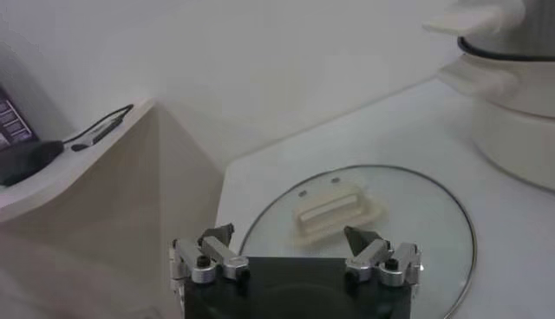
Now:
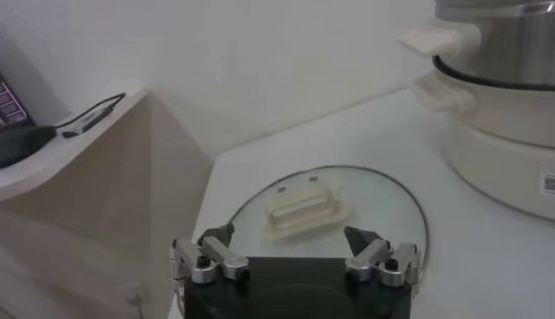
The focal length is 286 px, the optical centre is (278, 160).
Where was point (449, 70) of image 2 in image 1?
[480, 52]
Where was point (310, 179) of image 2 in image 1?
[332, 181]
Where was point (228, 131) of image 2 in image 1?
[238, 138]
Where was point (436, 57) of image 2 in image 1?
[461, 41]
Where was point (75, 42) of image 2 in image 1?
[80, 56]
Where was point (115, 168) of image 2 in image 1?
[123, 184]
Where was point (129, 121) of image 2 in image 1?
[136, 134]
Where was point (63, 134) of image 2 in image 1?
[72, 148]
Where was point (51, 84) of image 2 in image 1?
[55, 100]
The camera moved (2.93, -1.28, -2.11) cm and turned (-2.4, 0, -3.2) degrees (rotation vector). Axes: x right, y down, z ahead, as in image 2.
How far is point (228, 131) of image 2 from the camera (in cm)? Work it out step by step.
Match in image 1: (238, 138)
Lens distortion: small
Without the rotation = (238, 138) rotated by (2.4, 0, 3.2) degrees = (239, 124)
Parallax in x = 239 - 228 = 11 px
Pixels from centre = 239 - 278 = -39 px
Depth = (focal length × move right - pixels from centre × move ahead) / parallax = (286 × 2.93 - (-39) × (-2.11)) / 11 = (837.98 - 82.29) / 11 = 755.69 / 11 = 68.7 cm
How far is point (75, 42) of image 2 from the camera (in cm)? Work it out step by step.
Match in image 1: (80, 56)
Lens distortion: small
Without the rotation = (80, 56) rotated by (2.4, 0, 3.2) degrees = (83, 31)
Parallax in y = 31 - 42 = -11 px
Pixels from centre = 31 - 160 = -129 px
Depth = (focal length × move down - pixels from centre × move ahead) / parallax = (286 × (-1.28) - (-129) × (-2.11)) / (-11) = (-366.08 - 272.19) / (-11) = -638.27 / (-11) = 58.0 cm
